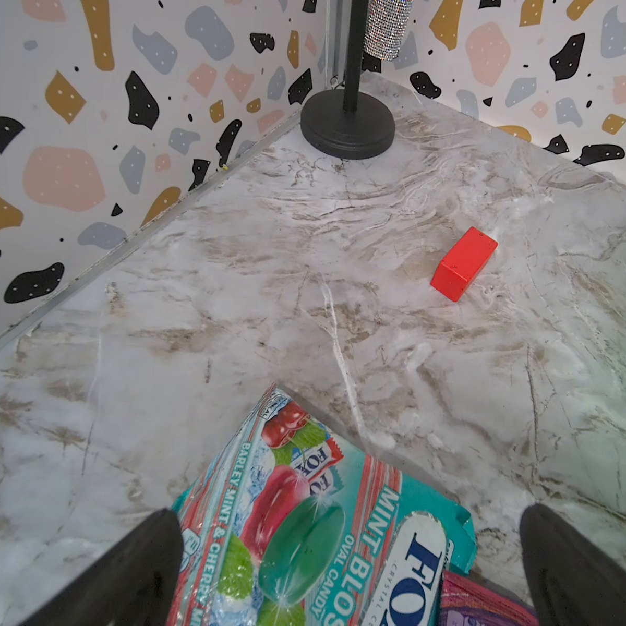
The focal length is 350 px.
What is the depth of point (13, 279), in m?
0.29
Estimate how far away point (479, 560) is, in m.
0.21
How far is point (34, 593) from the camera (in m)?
0.18
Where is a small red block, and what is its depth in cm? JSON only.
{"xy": [465, 259], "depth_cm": 29.3}
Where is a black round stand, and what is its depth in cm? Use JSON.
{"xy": [347, 135], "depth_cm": 38.1}
